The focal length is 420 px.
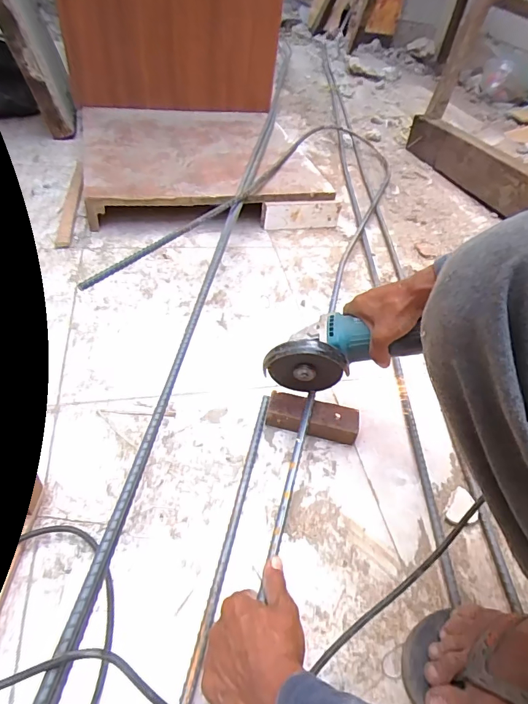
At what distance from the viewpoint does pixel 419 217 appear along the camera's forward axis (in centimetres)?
113.7

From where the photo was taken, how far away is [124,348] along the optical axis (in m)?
0.678

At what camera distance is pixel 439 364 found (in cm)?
26.9

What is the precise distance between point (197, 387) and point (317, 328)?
0.209m

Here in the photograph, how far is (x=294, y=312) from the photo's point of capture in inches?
31.38

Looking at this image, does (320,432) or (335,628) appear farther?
(320,432)

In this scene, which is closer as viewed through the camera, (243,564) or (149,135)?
(243,564)

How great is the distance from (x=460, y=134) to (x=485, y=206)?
0.793 feet

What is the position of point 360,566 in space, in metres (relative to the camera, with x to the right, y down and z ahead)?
(0.110, 0.244, 0.481)

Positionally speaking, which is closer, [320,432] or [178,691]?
[178,691]

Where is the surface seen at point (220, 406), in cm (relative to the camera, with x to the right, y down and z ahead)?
(-6.3, 8.0, 61.9)

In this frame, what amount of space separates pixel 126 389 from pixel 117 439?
0.086 meters

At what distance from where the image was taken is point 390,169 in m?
1.348

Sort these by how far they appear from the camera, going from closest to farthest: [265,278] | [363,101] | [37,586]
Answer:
[37,586], [265,278], [363,101]

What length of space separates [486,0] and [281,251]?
1388 millimetres

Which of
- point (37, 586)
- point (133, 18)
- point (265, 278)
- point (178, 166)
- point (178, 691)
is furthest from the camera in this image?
point (133, 18)

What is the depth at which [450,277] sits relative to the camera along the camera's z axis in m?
0.253

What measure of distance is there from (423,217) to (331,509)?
2.930 ft

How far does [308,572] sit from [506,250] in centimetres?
39.5

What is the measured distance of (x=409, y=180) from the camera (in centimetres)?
130.5

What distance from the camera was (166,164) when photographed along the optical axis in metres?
1.013

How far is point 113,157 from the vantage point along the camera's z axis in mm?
1009

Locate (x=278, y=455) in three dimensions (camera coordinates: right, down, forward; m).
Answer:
(0.019, 0.139, 0.571)
